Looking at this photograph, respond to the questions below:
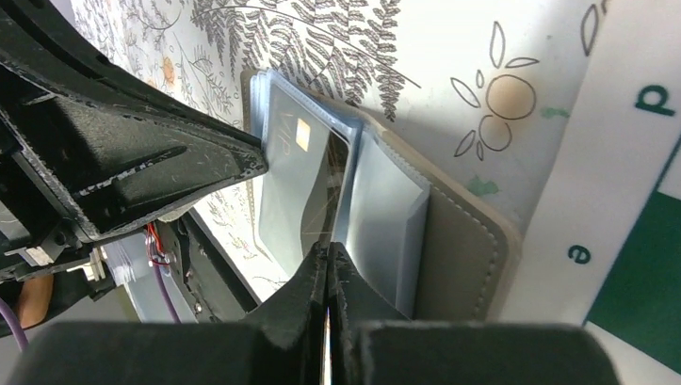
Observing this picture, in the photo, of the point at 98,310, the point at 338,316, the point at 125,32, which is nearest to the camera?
the point at 338,316

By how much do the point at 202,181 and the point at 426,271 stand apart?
107 millimetres

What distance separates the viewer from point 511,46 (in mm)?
97

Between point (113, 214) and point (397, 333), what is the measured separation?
18.1cm

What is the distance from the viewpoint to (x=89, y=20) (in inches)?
16.33

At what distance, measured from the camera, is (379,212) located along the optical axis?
13.4cm

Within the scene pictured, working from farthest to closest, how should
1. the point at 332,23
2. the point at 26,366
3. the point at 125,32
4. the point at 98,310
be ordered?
1. the point at 98,310
2. the point at 125,32
3. the point at 332,23
4. the point at 26,366

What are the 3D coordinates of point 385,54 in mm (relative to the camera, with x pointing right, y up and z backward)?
(14, 43, -128)

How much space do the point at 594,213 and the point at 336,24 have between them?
9.8 centimetres

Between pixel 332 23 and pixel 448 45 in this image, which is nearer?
pixel 448 45

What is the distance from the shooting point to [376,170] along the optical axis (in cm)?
13.2

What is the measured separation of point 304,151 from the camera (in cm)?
15.5

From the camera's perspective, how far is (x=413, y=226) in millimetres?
125

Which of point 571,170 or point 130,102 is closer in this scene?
point 571,170

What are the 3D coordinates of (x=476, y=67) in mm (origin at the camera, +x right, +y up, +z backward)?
(35, 32, -106)

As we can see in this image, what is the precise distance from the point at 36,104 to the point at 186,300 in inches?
12.14

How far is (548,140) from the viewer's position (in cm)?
9.7

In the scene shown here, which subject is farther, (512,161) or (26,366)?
(512,161)

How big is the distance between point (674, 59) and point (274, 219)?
148 millimetres

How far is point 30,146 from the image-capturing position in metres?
0.15

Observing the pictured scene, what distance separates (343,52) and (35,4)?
0.426 ft

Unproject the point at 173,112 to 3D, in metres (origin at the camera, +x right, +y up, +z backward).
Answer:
(-0.071, 0.034, -0.171)

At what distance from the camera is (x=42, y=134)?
15.3 centimetres
